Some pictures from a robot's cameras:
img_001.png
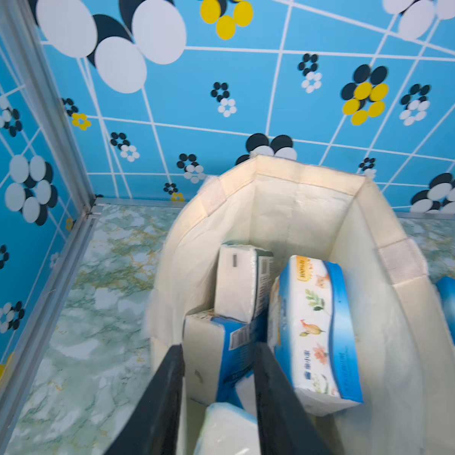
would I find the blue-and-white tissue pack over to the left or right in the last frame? right
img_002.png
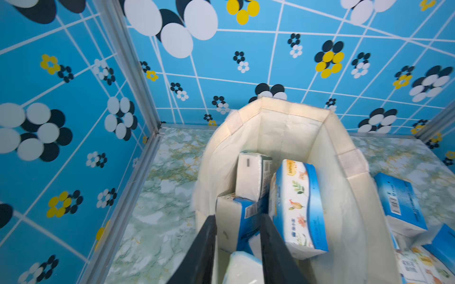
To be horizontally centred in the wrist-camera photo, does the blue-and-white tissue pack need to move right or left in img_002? left
